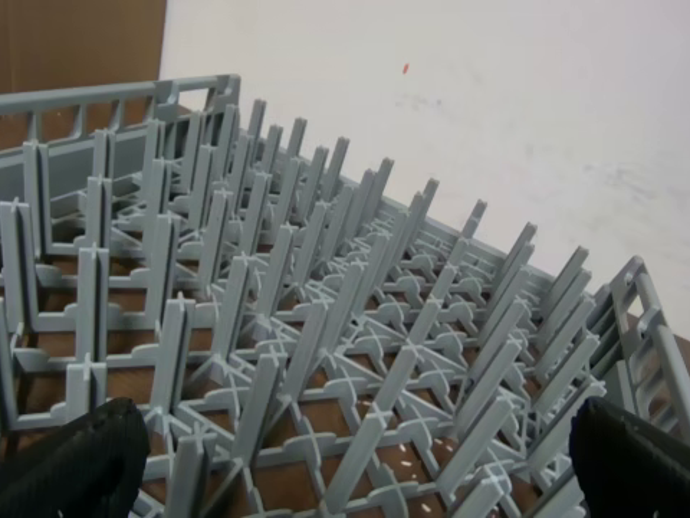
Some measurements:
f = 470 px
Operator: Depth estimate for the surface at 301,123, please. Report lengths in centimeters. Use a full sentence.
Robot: The estimated depth of the surface at 301,123 from the camera is 51.1 centimeters.
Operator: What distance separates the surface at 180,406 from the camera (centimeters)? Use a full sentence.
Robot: The surface at 180,406 lies at roughly 25.9 centimeters from the camera.
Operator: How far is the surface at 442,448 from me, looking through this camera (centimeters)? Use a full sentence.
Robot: The distance between the lens and the surface at 442,448 is 29.4 centimeters.
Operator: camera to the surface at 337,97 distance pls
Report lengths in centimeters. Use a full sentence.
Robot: The surface at 337,97 appears at a camera distance of 59.9 centimeters.
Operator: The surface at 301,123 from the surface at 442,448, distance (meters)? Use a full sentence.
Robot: Going straight from the surface at 301,123 to the surface at 442,448 covers 0.362 meters.
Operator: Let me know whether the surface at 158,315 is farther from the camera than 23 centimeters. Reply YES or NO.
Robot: YES.
